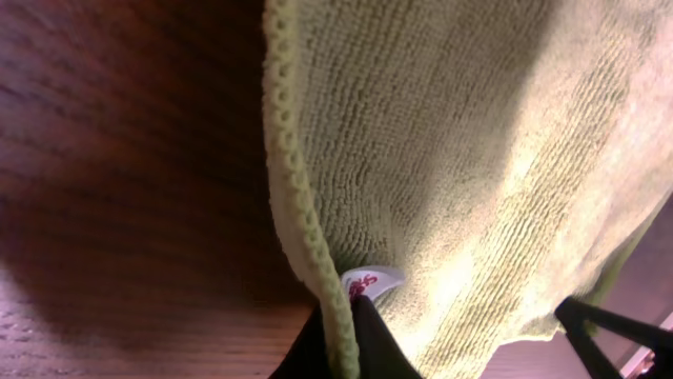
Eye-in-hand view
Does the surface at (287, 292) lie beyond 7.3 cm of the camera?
yes
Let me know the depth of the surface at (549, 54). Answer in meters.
0.102 m
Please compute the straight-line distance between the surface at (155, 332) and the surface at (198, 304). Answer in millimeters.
10 mm
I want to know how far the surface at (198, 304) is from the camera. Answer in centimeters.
7.8 cm
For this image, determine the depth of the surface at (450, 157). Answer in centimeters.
9.9 cm
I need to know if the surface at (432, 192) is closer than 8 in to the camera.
yes
